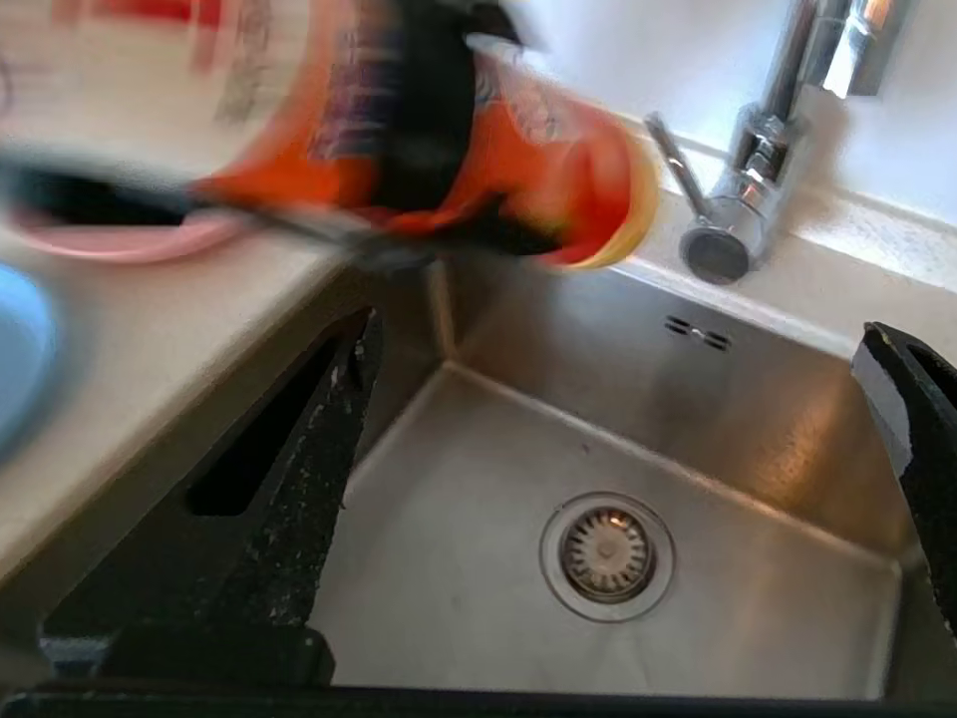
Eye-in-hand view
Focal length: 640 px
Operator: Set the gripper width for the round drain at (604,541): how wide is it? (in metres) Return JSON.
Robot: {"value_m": 0.118}
